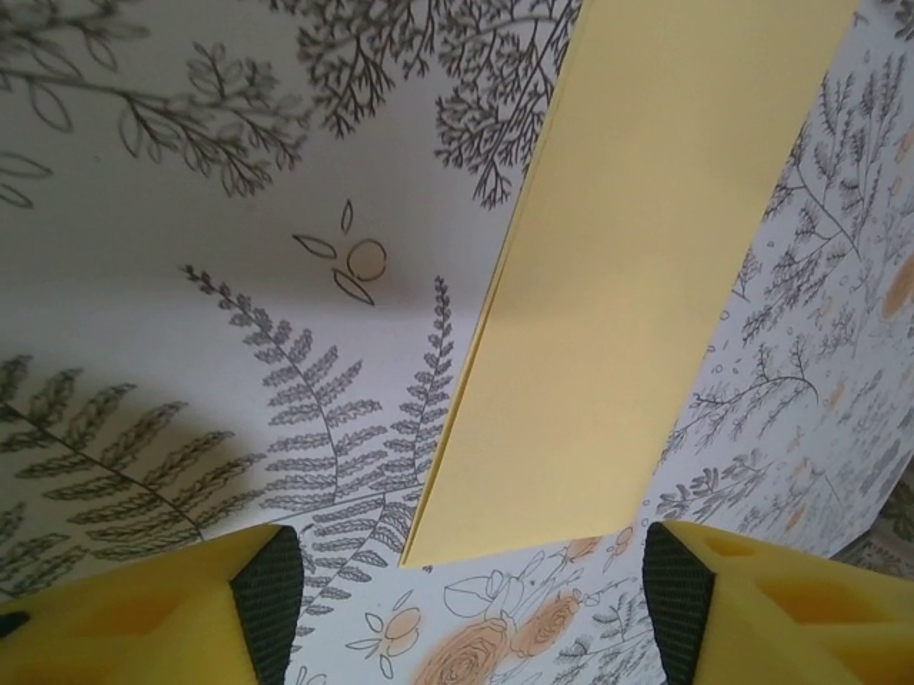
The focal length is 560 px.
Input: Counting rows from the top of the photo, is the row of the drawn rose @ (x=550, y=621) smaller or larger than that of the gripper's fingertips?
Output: The row number is larger for the drawn rose @ (x=550, y=621).
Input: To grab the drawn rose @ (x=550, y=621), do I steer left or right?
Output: Right, judging by the image.
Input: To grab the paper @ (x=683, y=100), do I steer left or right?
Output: Right, judging by the image.
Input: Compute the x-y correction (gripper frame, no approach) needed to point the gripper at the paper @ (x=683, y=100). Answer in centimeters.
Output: Shift 4.8 centimeters to the right and 6.7 centimeters up.
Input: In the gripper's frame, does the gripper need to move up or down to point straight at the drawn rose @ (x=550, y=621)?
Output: Go down.
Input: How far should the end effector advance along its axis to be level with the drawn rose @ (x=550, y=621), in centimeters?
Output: Close to 6.5 centimeters.
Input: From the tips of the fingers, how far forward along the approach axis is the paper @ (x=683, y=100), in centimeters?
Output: I'd say 6.7 centimeters.
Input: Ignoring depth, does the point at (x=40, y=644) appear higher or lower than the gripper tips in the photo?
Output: In the photo, the point at (x=40, y=644) appears lower than the gripper tips.
